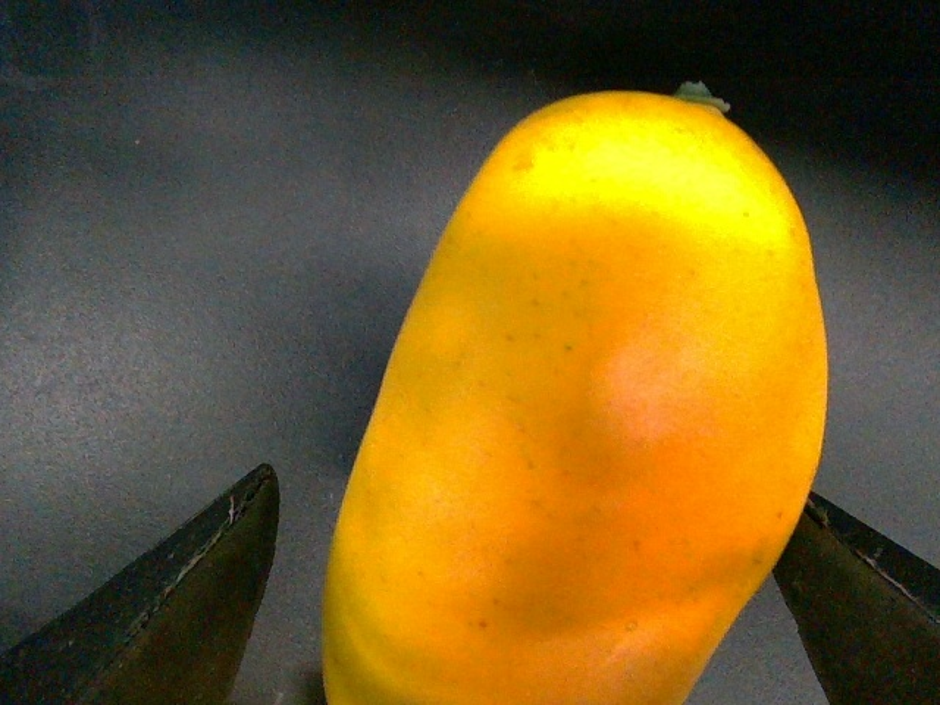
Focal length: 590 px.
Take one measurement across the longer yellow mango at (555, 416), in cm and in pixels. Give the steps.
Real size ~ 5.7 cm
Edge pixels: (389, 361), (804, 500)
Size in pixels = sqrt((804 - 389)**2 + (500 - 361)**2) = 438 px
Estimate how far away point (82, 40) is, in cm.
12.4
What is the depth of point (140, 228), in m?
0.124
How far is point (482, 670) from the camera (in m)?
0.070
